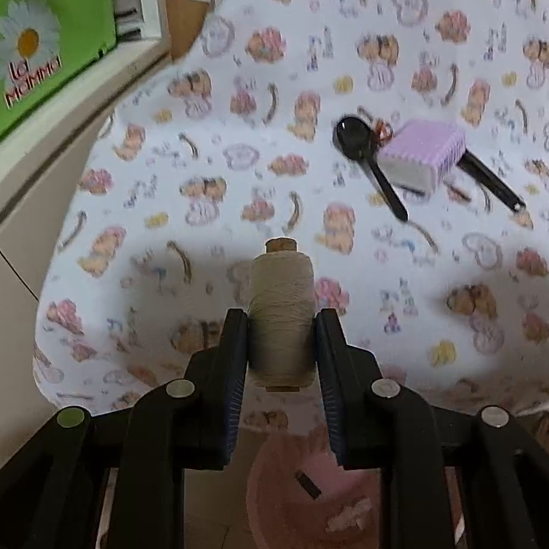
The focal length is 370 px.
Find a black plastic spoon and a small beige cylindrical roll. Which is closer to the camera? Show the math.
Black plastic spoon: pixel (355, 138), depth ≈ 30.4 cm
Small beige cylindrical roll: pixel (282, 304), depth ≈ 11.7 cm
Compare the depths: 11.7 < 30.4
Answer: small beige cylindrical roll
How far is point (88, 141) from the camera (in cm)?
39.8
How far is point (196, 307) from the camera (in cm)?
20.9
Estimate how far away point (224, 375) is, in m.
0.085
